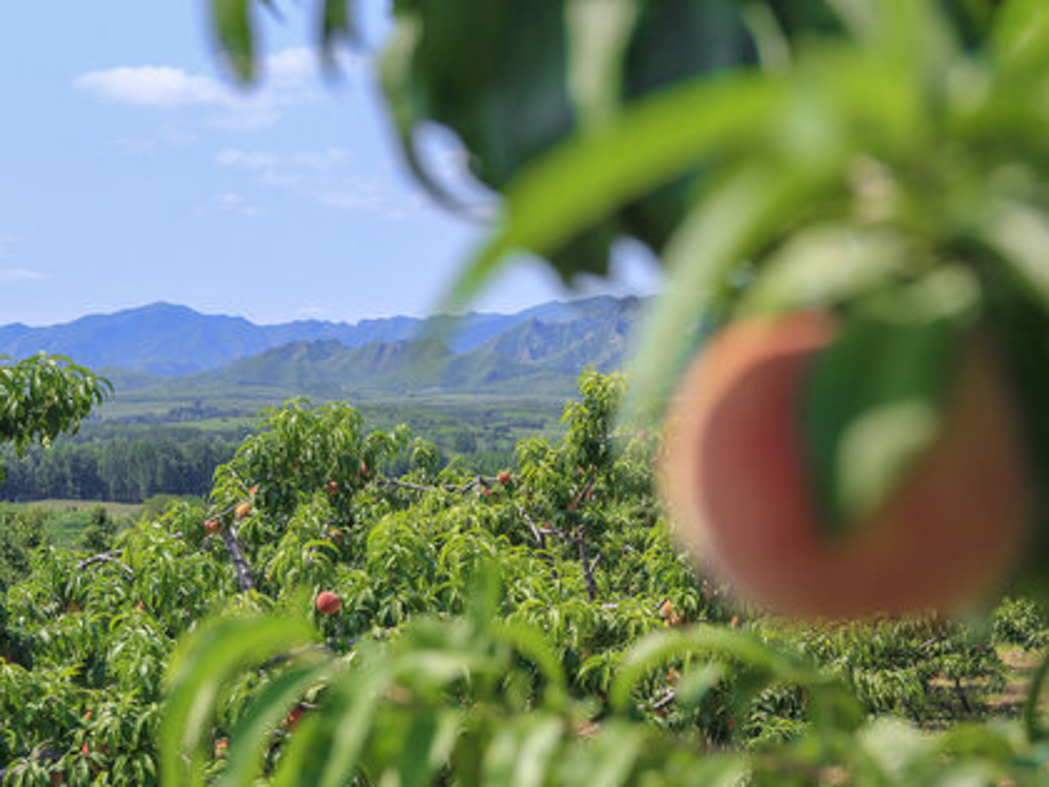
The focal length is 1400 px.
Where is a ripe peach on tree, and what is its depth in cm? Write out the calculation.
Position in the image: (787, 503)
Edges: (668, 433), (1032, 523)
Apparent size = sqrt((1032 - 668)^2 + (523 - 433)^2) = 375 px
True size ≈ 8.0 cm
Depth = focal length * true size / apparent size = 1400 * 8.0 / 375 = 29.9 cm
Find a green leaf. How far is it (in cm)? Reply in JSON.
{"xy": [201, 705], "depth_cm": 41.4}
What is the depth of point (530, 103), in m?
0.367
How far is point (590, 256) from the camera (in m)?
0.377
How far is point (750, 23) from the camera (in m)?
0.358
